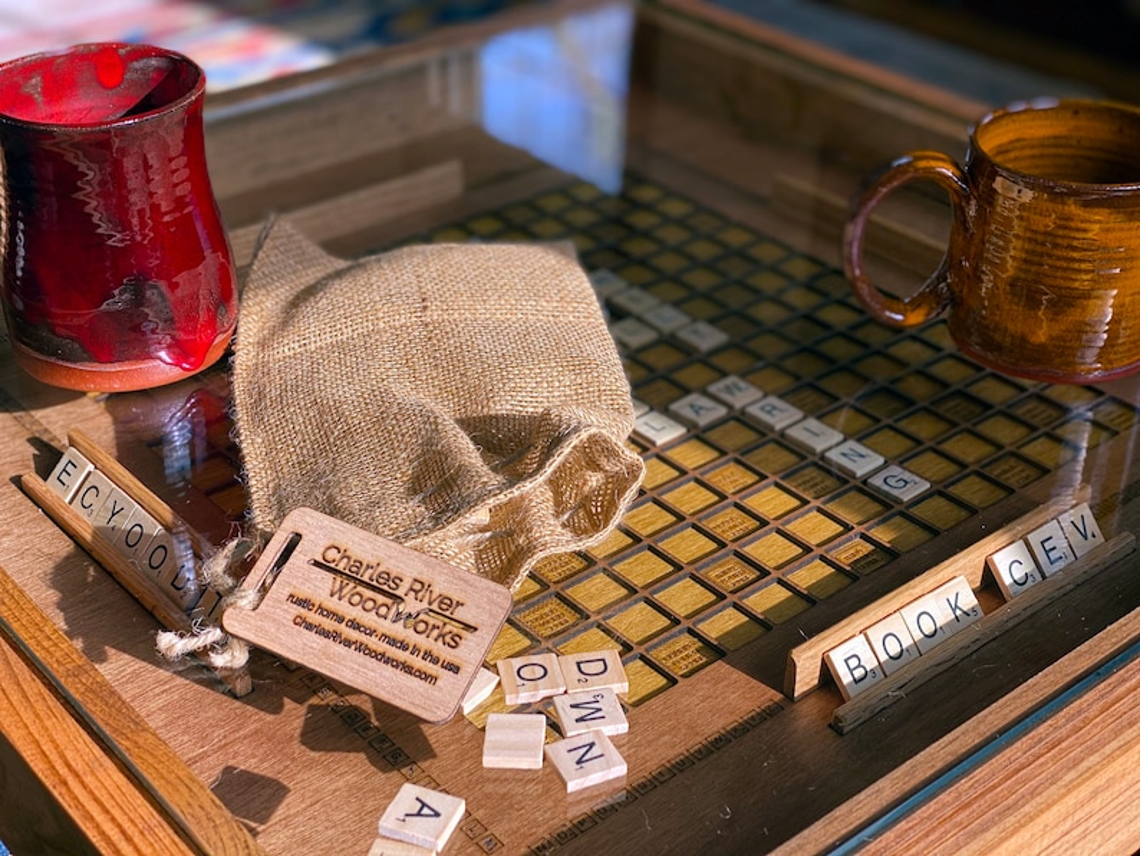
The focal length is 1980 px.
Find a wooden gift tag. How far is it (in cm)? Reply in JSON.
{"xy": [371, 612], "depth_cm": 60.6}
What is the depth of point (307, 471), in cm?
67.6
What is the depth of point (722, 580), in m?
0.680
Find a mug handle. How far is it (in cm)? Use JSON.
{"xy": [857, 229], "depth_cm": 75.9}
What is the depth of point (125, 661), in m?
0.641
